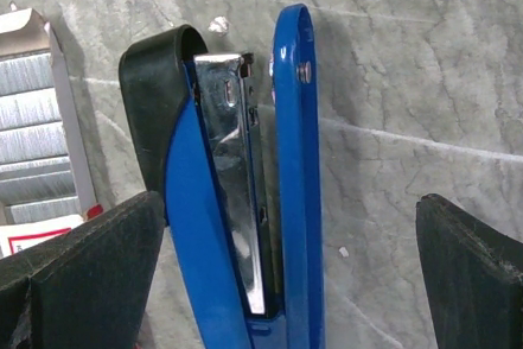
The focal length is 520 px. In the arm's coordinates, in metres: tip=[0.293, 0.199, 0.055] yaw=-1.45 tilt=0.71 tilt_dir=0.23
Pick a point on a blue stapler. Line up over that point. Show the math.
Blue stapler: at (241, 215)
Going straight down, the gripper lands at: (293, 194)
Offset right in the picture ≈ -0.021 m
Offset up in the picture ≈ -0.012 m
Picture right, in the arm's axes = (cos(yaw), sin(yaw)) = (cos(-1.45), sin(-1.45)) = (0.121, -0.993)
Picture up, in the arm's axes = (-sin(yaw), cos(yaw)) = (0.993, 0.121)
Move = offset right × picture right + offset up × picture up = -0.021 × (0.121, -0.993) + (-0.012) × (0.993, 0.121) = (-0.014, 0.019) m
Goal = tip + move = (0.293, 0.199) + (-0.014, 0.019) = (0.279, 0.218) m
Length of the move = √((-0.014)² + 0.019²) = 0.024 m
Lined up before the move (within 0.02 m)? 0.024 ≥ 0.02, so no
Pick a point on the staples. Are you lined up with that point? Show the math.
Staples: at (27, 138)
Going straight down, the gripper lands at: (293, 194)
Offset right in the picture ≈ -0.105 m
Offset up in the picture ≈ 0.012 m
Picture right, in the arm's axes = (cos(yaw), sin(yaw)) = (cos(-1.45), sin(-1.45)) = (0.121, -0.993)
Picture up, in the arm's axes = (-sin(yaw), cos(yaw)) = (0.993, 0.121)
Move = offset right × picture right + offset up × picture up = -0.105 × (0.121, -0.993) + 0.012 × (0.993, 0.121) = (-0.001, 0.106) m
Goal = tip + move = (0.293, 0.199) + (-0.001, 0.106) = (0.292, 0.305) m
Length of the move = √((-0.001)² + 0.106²) = 0.106 m
Lined up (within 0.02 m)? 0.106 ≥ 0.02, so no
